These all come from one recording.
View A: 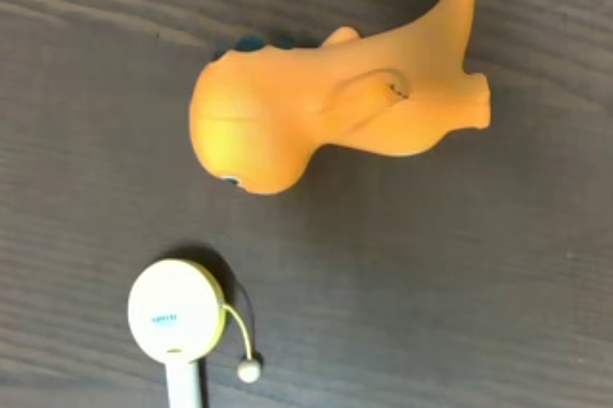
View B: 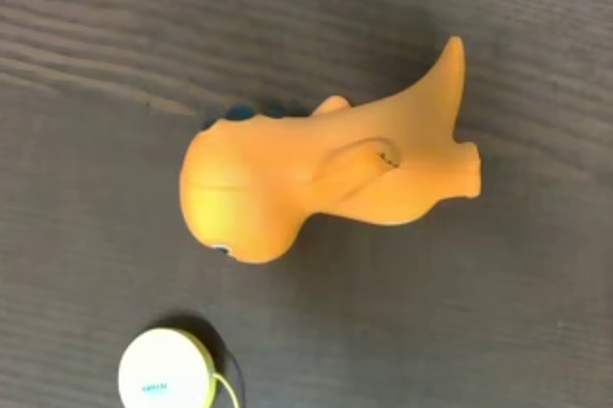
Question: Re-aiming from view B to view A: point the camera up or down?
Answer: down

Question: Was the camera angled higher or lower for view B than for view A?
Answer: higher

